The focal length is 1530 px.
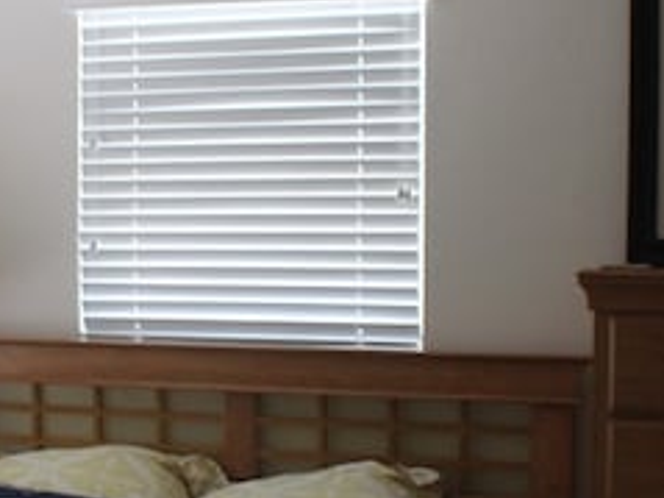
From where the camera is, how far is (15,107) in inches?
174

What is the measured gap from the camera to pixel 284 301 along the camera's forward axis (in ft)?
13.8

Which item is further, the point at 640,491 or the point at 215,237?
the point at 215,237

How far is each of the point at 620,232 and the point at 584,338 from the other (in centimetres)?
28

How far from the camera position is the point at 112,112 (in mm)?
4350

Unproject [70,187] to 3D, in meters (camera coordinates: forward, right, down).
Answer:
(4.38, -0.75, -0.18)

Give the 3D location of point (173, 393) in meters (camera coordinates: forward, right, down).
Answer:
(4.24, -0.44, 0.40)

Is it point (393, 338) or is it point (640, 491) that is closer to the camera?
point (640, 491)

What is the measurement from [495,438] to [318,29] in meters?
1.19

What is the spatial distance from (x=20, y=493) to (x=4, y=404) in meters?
0.63

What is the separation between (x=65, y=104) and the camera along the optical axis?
4.39m

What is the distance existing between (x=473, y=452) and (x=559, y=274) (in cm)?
51

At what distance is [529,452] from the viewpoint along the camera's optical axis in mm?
3996

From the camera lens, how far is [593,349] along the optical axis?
3828 mm

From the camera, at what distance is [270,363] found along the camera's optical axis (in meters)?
4.12

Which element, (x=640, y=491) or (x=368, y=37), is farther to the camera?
(x=368, y=37)

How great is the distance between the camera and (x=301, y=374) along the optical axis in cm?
411

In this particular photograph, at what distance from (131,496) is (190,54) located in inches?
49.4

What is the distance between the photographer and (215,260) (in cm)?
428

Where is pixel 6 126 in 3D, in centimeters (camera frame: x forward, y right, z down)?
(444, -95, -36)

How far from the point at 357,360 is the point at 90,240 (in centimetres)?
87
